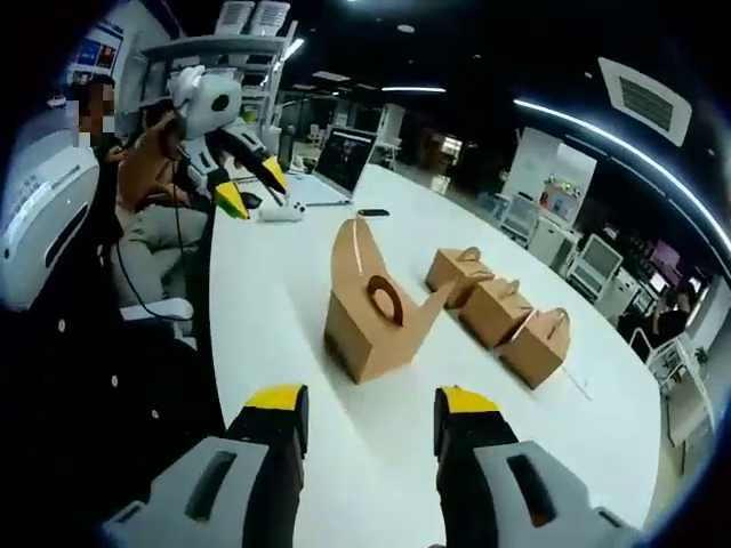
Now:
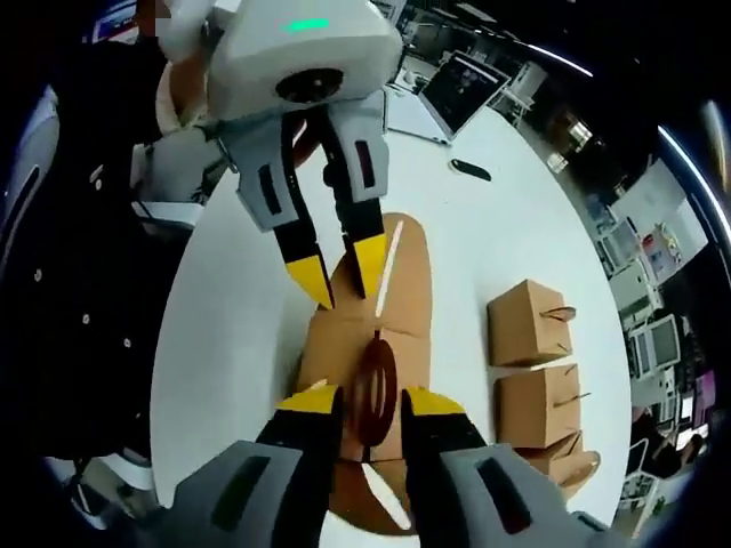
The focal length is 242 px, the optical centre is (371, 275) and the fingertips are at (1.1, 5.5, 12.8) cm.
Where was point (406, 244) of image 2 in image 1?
[360, 233]
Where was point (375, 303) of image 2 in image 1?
[357, 267]
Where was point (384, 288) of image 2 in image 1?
[358, 257]
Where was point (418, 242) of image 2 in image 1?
[367, 233]
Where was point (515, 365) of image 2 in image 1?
[463, 301]
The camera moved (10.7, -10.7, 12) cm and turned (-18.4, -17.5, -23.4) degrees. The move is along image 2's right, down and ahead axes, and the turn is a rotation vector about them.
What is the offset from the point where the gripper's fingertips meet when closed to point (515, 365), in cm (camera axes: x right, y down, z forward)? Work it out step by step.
Match in image 1: (463, 301)
Lens distortion: too large to triangulate
Depth by eye ~ 28.0 cm
Right of the camera ~ 20.5 cm
Down from the camera ~ 12.8 cm
Offset = (right, down, depth) - fingertips = (20.5, 12.8, 28.0) - (1.1, 5.5, 12.8) = (19.4, 7.3, 15.2) cm
Between the fingers? no
